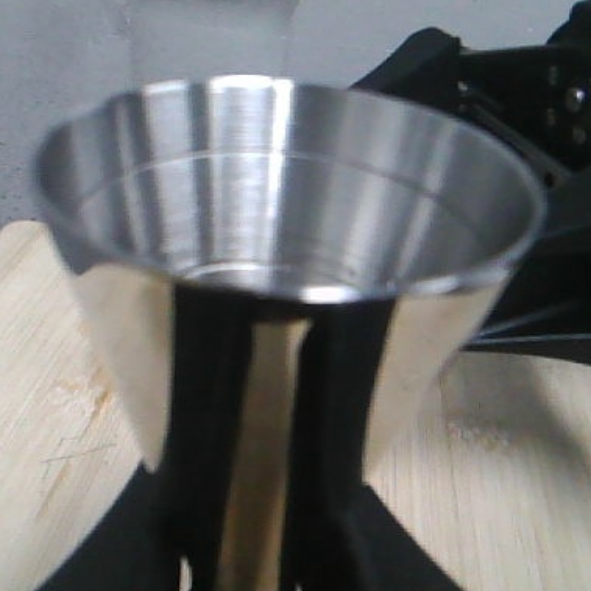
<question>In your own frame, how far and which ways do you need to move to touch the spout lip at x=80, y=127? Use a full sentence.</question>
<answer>My fingers reach the spout lip once I move 17 millimetres left, 59 millimetres up and 16 millimetres back.</answer>
